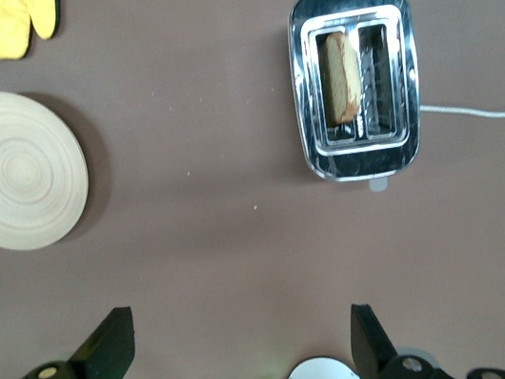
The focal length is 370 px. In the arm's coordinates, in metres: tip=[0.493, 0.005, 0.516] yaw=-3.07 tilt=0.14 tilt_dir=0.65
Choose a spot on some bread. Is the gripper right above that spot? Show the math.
Bread: pixel (342, 85)
Going straight down, the gripper lands at: (291, 156)
Error right in the image ≈ 0.069 m
Error up in the image ≈ 0.113 m
Image right, in the arm's axes = (cos(yaw), sin(yaw)) = (cos(-3.07), sin(-3.07)) = (-0.997, -0.072)
Image up, in the arm's axes = (-sin(yaw), cos(yaw)) = (0.072, -0.997)
Move = error right × image right + error up × image up = 0.069 × (-0.997, -0.072) + 0.113 × (0.072, -0.997) = (-0.061, -0.118) m
Goal = tip + move = (0.493, 0.005) + (-0.061, -0.118) = (0.432, -0.113) m
Length of the move = √((-0.061)² + (-0.118)²) = 0.133 m
Lined up (within 0.02 m)? 0.133 ≥ 0.02, so no
